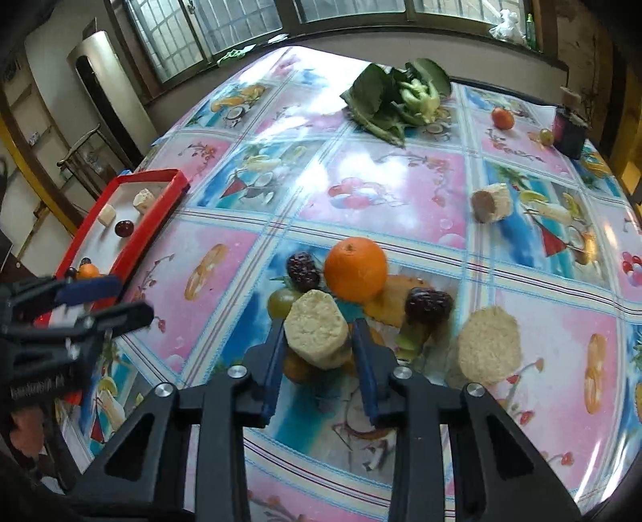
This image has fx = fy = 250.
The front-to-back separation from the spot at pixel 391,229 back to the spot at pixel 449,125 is 7 cm.
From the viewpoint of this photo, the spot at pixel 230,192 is 24 cm away.
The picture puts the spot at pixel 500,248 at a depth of 14 cm.
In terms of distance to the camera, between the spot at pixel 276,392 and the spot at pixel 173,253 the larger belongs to the spot at pixel 173,253.
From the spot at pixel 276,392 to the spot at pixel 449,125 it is 32 cm.
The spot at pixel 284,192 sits 21 cm from the camera.
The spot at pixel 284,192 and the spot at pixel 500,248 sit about 18 cm from each other.
